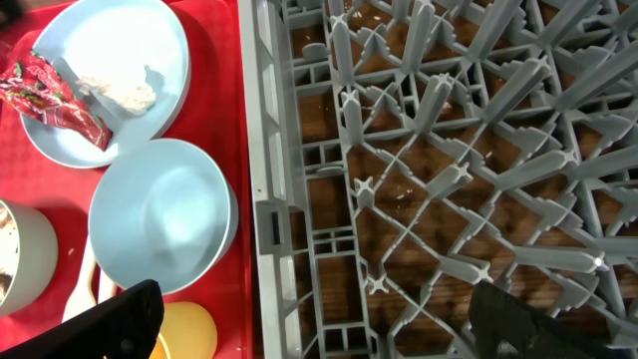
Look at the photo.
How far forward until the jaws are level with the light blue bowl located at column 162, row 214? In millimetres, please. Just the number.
178
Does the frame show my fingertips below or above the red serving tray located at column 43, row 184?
below
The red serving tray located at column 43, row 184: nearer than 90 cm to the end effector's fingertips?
yes
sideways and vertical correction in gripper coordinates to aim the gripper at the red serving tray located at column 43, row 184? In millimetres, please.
left by 274 / down by 68
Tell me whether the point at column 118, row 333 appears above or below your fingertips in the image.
below
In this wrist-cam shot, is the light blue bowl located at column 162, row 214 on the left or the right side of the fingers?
left
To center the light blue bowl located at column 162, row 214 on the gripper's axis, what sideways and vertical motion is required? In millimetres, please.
left by 139 / down by 79
